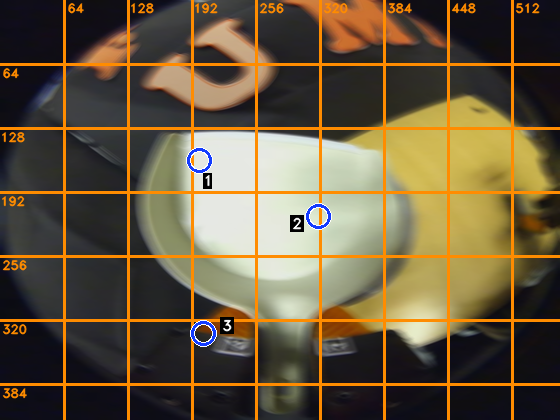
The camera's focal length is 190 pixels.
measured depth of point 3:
6.3 centimeters.
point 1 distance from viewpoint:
12.8 centimeters.
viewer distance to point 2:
13.3 centimeters.
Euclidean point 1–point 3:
12.9 centimeters.
